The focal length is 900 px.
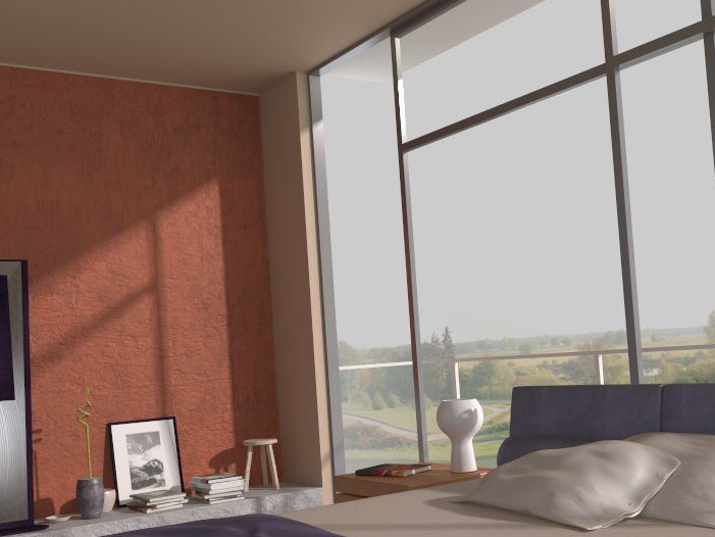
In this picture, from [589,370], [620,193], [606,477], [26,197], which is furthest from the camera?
[589,370]

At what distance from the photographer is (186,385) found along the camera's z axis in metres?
6.30

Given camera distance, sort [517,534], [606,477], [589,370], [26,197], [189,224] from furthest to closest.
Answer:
[589,370], [189,224], [26,197], [606,477], [517,534]

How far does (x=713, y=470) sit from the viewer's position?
2769 mm

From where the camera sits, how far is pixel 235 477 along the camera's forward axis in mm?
5870

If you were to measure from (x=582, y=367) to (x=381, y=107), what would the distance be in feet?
27.5

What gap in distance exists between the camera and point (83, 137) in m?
6.14

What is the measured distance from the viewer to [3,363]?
5276 mm

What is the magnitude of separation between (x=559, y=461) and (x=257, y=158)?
430 centimetres

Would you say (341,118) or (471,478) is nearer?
(471,478)

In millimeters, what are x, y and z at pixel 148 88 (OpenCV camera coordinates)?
(-1452, -1248, 6428)

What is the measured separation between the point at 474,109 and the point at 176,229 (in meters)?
17.9

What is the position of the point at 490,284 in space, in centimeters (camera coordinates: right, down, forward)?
(338, 40, 2292)

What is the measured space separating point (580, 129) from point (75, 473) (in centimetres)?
1933

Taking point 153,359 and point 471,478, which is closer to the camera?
point 471,478

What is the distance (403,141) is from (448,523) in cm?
309

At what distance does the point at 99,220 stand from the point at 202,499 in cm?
197

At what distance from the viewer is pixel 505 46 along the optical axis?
23.4 meters

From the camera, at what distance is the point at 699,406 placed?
3.22 metres

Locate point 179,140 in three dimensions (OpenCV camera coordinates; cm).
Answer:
(-126, -90, 650)

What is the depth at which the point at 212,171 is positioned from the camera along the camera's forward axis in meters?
6.61

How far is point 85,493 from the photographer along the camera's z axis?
5457 mm

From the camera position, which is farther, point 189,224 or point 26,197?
point 189,224
